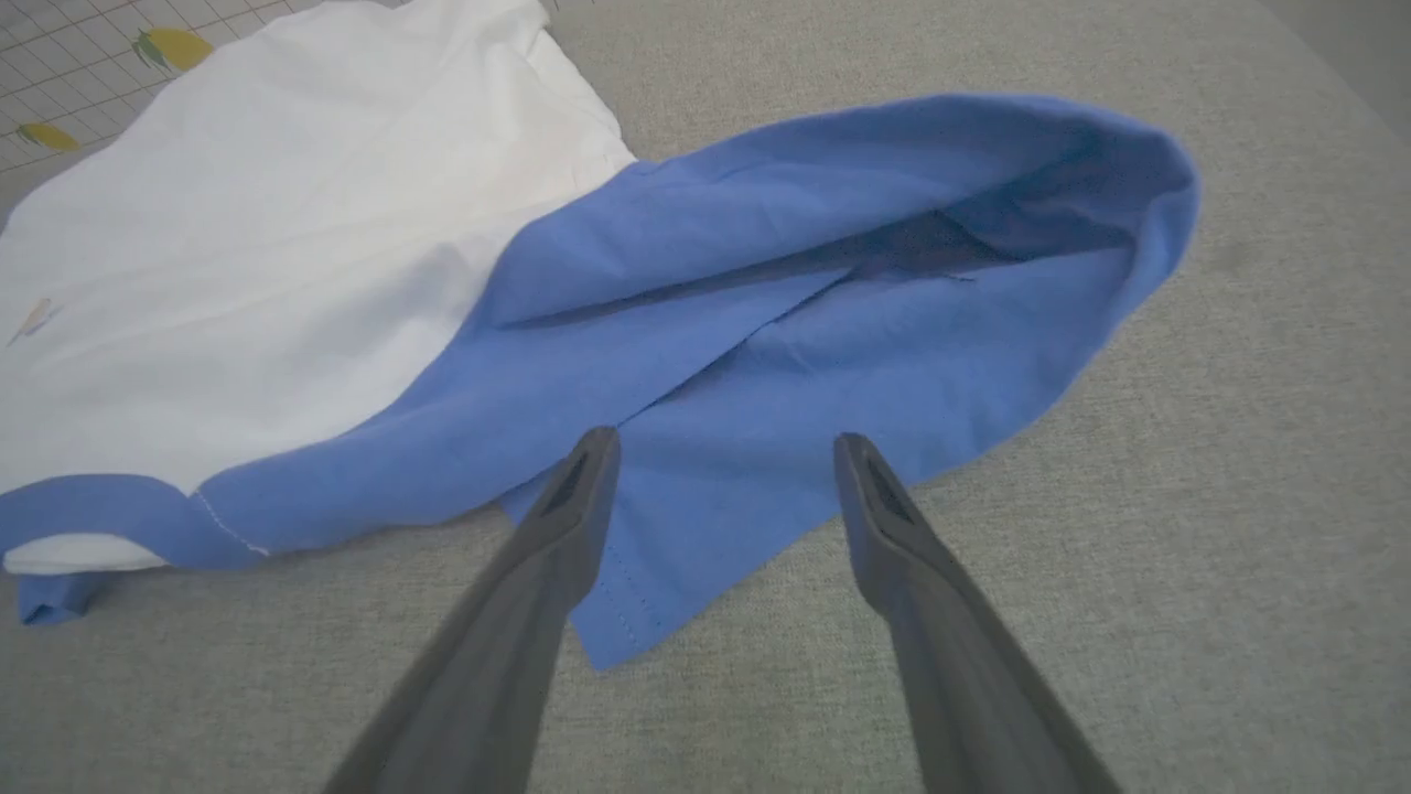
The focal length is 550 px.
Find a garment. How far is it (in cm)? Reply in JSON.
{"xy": [869, 271], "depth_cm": 17.0}
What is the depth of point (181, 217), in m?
0.229
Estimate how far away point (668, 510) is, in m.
0.151
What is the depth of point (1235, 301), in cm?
17.0
